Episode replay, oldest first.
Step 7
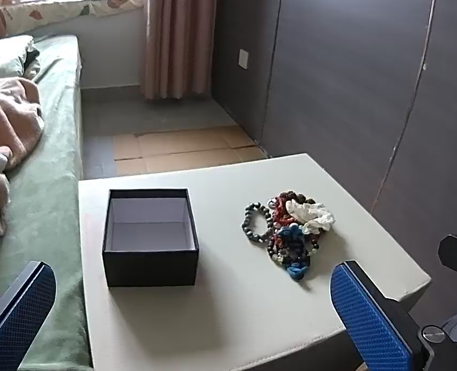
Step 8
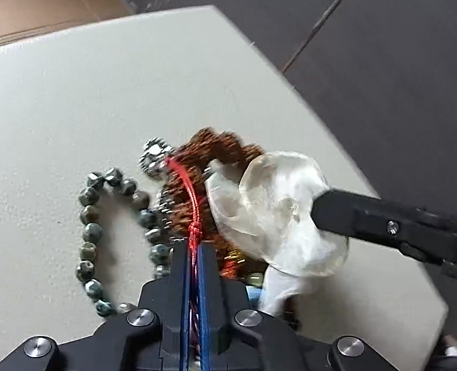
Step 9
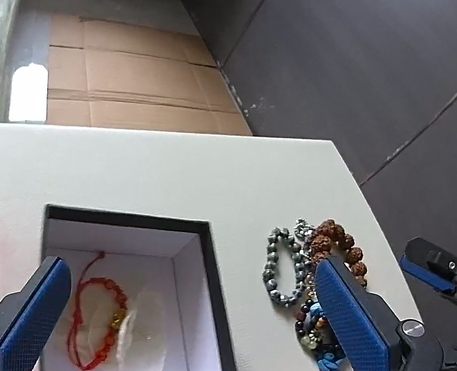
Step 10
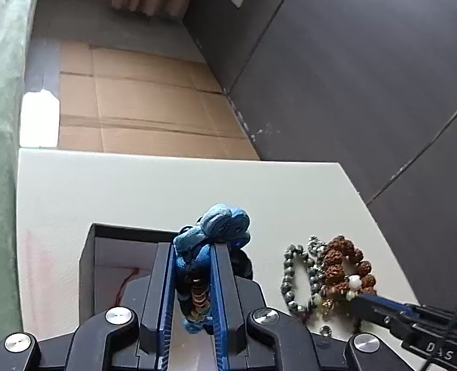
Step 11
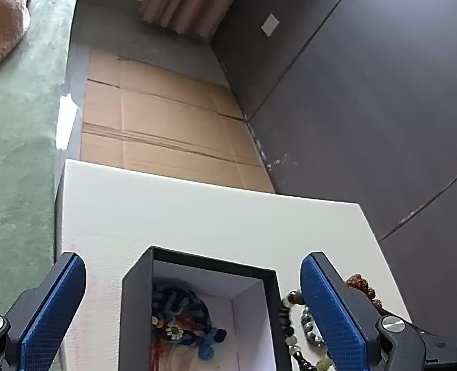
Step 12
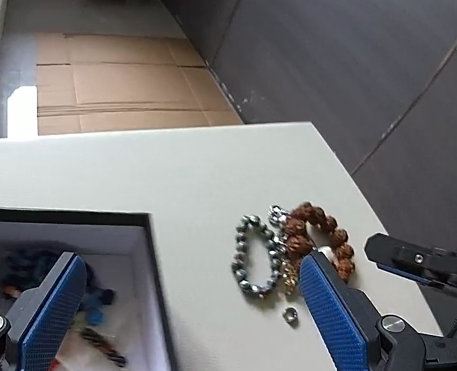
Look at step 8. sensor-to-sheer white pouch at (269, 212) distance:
15.1 centimeters
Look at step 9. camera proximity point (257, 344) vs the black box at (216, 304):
the black box at (216, 304)
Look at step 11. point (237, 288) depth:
25.4 centimeters
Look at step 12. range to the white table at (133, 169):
28.8 centimeters
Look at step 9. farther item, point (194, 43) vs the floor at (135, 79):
point (194, 43)
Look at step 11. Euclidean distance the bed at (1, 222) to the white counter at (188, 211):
17.3 centimeters
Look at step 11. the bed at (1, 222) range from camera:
20.2 centimeters
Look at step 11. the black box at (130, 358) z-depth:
17.6 centimeters
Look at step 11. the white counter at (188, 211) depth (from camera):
31.8 centimeters
